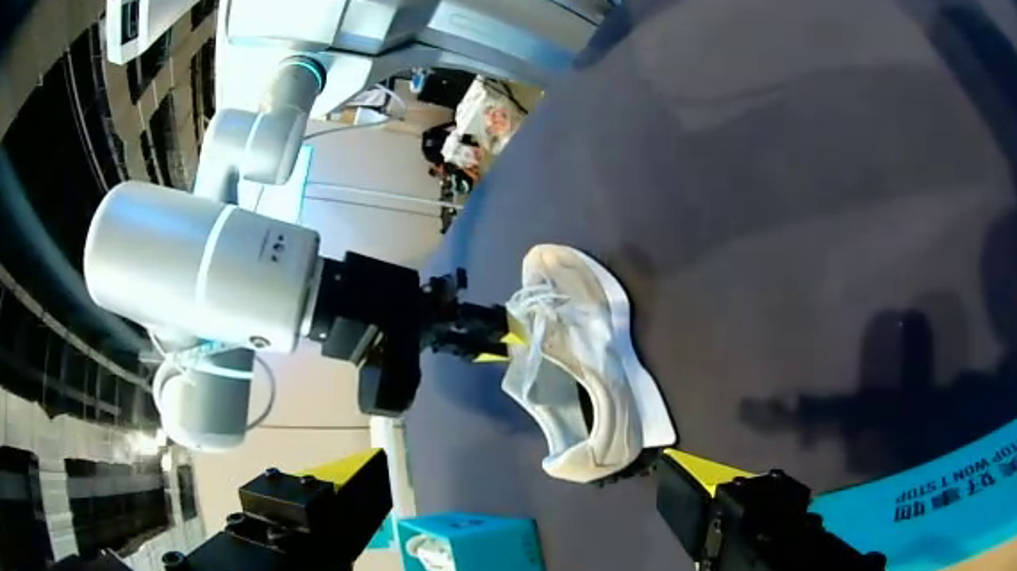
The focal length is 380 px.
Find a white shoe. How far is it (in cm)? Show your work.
Pixel: (570, 306)
Edges: (502, 387), (629, 340)
Size in pixels = sqrt((629 - 502)^2 + (387 - 340)^2) = 135 px
Physical size: about 13.9 cm
Distance from the camera = focal length * physical size / size in pixels = 380 * 13.9 / 135 = 39.1 cm
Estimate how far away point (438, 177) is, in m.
2.906
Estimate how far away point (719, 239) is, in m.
0.305
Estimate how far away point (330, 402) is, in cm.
207.4
